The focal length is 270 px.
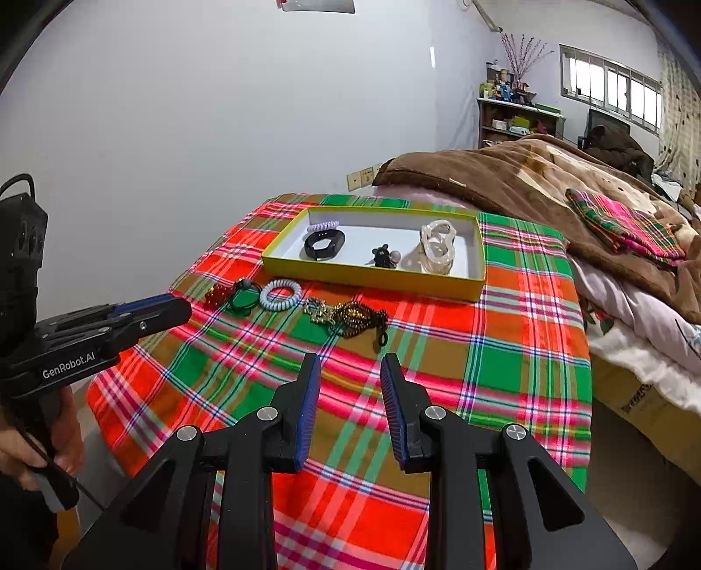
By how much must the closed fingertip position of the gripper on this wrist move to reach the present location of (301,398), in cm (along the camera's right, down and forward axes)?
(-1.8, -0.1, -4.2)

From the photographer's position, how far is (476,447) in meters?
0.065

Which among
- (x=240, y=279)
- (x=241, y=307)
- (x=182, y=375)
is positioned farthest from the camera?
(x=240, y=279)

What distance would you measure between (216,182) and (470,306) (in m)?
0.959

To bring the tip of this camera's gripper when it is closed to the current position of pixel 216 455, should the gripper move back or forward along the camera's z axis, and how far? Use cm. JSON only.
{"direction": "back", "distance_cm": 6.7}

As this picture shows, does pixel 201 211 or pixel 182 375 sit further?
pixel 201 211

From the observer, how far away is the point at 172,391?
23.7 cm

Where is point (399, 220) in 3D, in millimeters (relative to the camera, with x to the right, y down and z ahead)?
(80, -114, 404)

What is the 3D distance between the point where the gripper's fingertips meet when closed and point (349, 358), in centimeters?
12.5

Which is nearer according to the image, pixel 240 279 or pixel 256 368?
pixel 256 368

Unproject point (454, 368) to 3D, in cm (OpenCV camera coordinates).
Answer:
(9.7, 6.8, 22.7)

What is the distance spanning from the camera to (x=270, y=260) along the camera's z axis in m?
0.339

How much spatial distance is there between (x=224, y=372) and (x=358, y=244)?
251mm

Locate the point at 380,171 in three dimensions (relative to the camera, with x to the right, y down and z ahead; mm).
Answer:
(82, -315, 638)

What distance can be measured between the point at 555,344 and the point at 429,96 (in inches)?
68.04

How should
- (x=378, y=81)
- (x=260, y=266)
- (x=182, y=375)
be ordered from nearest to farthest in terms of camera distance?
(x=182, y=375) < (x=260, y=266) < (x=378, y=81)

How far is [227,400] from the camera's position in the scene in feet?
0.747

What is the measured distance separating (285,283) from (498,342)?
0.261 meters

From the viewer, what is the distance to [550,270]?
29.5cm

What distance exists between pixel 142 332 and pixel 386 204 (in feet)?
1.477

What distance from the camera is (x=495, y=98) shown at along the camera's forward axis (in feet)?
5.120

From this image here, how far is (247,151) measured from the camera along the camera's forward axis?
2.888ft

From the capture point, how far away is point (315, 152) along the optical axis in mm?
1075

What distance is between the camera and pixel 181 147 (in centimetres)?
69.9

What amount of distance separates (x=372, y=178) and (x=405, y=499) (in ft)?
4.694

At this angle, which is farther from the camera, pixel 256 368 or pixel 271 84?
pixel 271 84

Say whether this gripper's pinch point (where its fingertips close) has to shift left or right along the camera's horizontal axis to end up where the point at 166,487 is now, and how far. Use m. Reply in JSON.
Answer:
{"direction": "left", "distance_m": 0.052}
